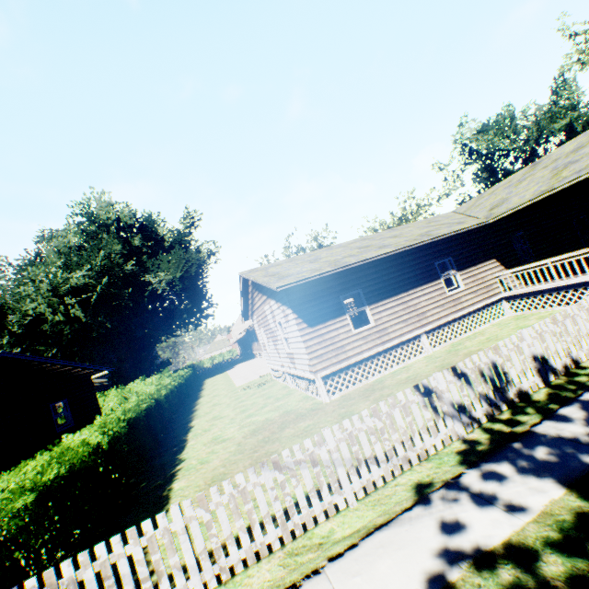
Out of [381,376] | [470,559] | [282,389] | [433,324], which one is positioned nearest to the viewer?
[470,559]

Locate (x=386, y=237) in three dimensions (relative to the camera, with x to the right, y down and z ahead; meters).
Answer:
(4.83, -2.96, 15.38)

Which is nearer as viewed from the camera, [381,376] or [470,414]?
[470,414]

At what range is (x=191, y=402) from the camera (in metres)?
23.5

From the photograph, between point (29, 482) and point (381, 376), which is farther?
point (381, 376)

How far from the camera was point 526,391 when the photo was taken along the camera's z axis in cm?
620

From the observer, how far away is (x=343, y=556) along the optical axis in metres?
3.85

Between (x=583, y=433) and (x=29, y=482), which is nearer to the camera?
(x=583, y=433)

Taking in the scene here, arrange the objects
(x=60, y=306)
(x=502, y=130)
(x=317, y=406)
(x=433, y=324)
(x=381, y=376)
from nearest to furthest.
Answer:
(x=317, y=406) < (x=381, y=376) < (x=433, y=324) < (x=60, y=306) < (x=502, y=130)

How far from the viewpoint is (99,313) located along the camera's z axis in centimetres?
3322

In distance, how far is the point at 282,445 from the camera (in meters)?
8.40

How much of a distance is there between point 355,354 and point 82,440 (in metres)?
8.91

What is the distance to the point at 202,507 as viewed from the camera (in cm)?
429

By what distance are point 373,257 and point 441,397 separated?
250 inches

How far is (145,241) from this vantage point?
40219 mm

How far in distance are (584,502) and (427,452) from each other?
2.45 meters

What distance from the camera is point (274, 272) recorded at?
42.8ft

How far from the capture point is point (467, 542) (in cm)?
342

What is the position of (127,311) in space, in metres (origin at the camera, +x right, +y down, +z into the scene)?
(-18.50, 1.89, 32.62)

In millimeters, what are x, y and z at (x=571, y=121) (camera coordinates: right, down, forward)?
(57694, -35999, 61438)

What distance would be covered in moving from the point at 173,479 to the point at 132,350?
37.4 meters

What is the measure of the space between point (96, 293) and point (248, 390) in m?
21.0

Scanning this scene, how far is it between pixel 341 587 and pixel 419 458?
2.75 metres
